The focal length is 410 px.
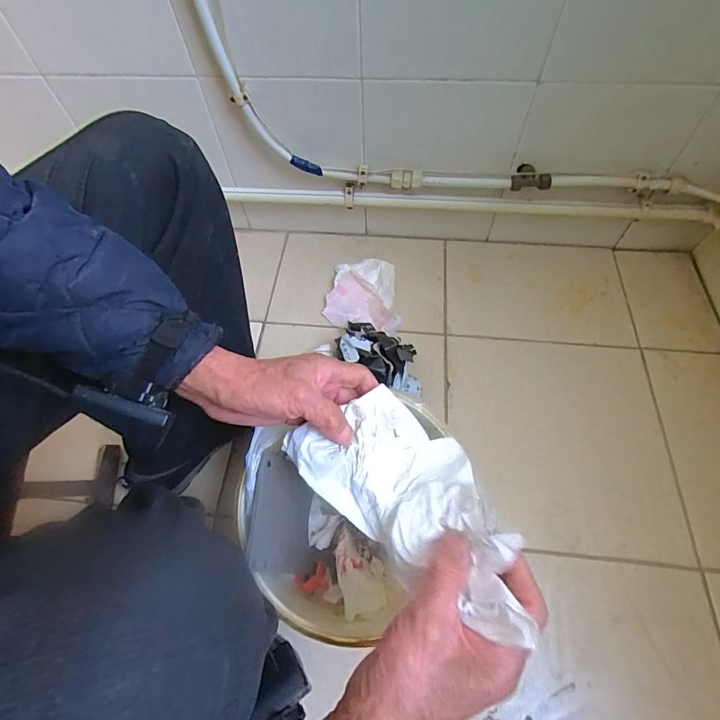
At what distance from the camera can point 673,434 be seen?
62.6 centimetres

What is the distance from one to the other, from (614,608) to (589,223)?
0.587 m

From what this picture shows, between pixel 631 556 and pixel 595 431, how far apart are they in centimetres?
16.6

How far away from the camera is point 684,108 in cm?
52.8

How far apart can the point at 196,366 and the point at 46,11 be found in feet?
2.008

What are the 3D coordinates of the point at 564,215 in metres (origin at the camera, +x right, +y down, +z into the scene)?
(0.354, -0.254, 0.692)

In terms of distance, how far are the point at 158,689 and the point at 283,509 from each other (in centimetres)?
24.7

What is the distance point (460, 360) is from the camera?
0.696m

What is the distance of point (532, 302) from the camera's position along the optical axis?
735 millimetres

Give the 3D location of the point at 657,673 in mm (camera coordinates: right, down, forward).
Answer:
(346, 363, 502)

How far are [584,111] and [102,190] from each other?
0.608 m

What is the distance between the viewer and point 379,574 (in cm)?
40.6

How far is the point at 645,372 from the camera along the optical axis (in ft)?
2.203

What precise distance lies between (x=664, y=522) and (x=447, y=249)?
54.9 centimetres

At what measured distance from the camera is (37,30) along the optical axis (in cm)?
54.3

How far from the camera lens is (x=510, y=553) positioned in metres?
0.264

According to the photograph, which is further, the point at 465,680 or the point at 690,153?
the point at 690,153

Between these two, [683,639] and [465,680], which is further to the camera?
[683,639]

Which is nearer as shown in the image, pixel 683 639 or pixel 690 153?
pixel 683 639

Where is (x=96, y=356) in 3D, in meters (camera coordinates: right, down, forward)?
(-0.193, -0.004, 0.297)

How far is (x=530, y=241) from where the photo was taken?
782mm

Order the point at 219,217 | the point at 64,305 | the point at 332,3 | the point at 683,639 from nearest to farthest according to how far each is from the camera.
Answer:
the point at 64,305, the point at 219,217, the point at 332,3, the point at 683,639

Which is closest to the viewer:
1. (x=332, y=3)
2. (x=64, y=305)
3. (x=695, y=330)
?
(x=64, y=305)
